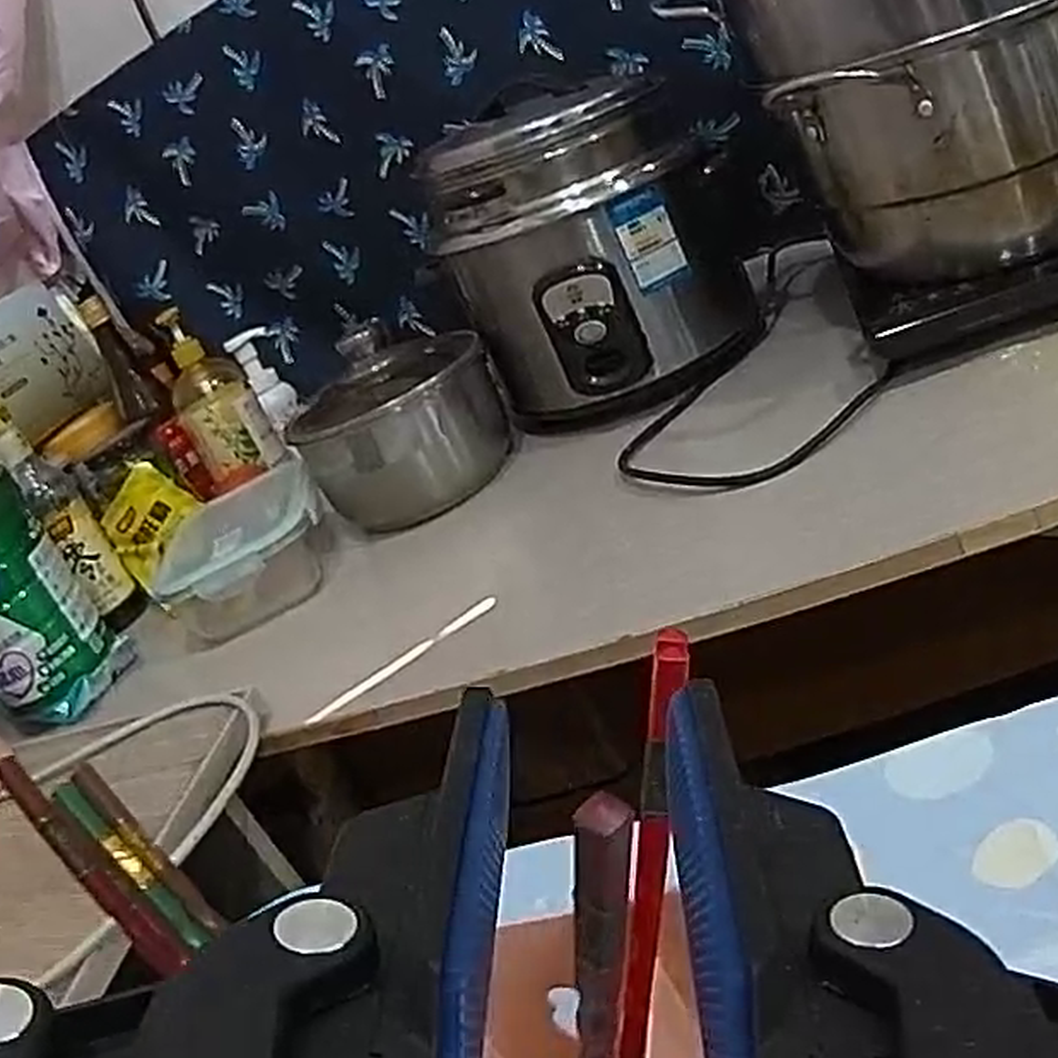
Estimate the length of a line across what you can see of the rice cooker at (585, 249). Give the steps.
True span ≈ 23.2 cm
Edges: (467, 312), (712, 183)
Span in pixels = √((712 - 467)² + (312 - 183)²) = 277 px
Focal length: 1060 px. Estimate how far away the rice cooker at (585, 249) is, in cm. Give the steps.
Distance = focal length × true span / span in pixels = 1060 × 23.2 / 277 = 88.8 cm
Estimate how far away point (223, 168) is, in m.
1.13
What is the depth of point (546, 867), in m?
0.49
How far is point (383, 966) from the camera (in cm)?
7.4
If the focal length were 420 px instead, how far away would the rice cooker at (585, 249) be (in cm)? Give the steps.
Distance = focal length × true span / span in pixels = 420 × 23.2 / 277 = 35.2 cm
